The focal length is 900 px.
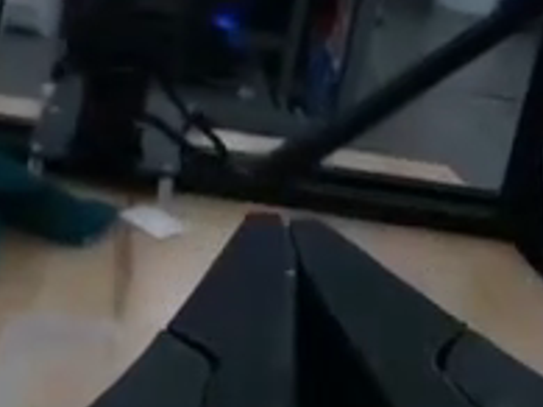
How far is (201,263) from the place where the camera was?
0.652m

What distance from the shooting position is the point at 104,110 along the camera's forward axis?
2.430ft

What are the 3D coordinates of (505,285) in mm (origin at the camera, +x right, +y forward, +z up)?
(180, 729, -62)

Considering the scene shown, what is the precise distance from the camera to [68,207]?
63.1cm

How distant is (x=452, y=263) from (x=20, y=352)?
37.9 centimetres

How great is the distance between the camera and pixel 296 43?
347.4 cm

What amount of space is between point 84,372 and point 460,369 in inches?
17.69

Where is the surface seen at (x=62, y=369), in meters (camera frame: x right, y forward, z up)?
(-0.115, 0.495, -0.090)

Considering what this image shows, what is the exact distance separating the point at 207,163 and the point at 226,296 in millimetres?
699

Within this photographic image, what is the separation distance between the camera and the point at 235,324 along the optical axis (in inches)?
3.05

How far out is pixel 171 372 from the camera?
2.70 inches

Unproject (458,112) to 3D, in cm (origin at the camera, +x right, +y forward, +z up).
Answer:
(91.9, 455.5, 45.8)

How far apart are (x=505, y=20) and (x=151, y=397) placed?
2.401 ft

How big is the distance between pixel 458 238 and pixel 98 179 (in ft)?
1.031

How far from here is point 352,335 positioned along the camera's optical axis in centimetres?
7.7

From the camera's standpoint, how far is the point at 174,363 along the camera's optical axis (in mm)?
70

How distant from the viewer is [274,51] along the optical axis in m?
3.525
